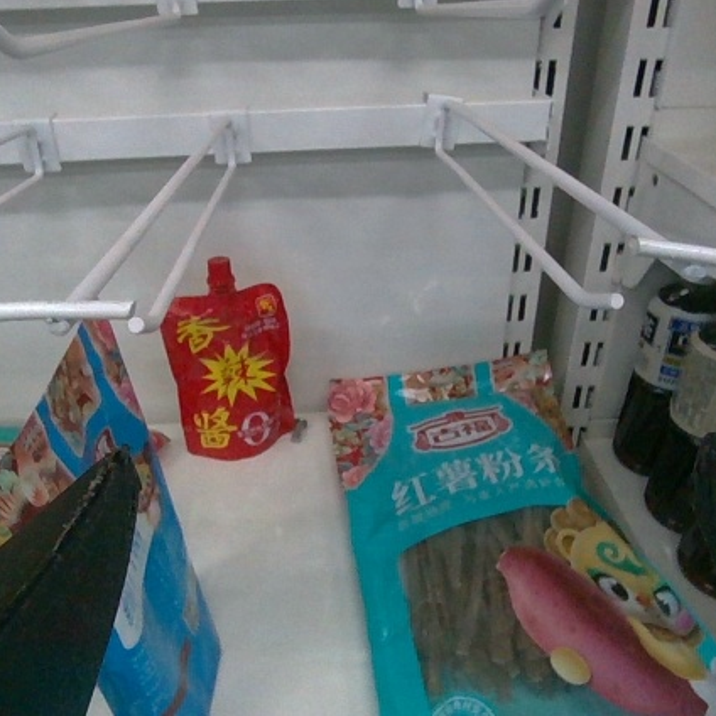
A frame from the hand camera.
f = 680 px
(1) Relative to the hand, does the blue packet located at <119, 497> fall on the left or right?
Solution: left
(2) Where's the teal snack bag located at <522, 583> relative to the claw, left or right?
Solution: right
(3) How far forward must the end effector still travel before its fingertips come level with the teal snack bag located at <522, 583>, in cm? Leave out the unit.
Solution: 19.2
